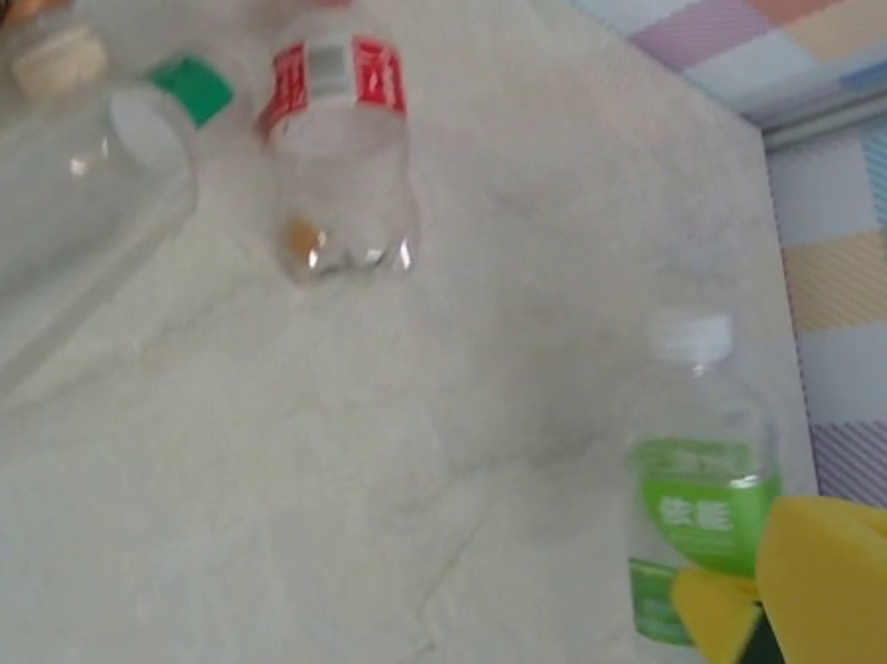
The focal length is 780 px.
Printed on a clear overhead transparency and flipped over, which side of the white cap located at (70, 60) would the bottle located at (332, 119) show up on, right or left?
left
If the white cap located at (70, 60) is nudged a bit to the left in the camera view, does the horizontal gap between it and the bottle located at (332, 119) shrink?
no
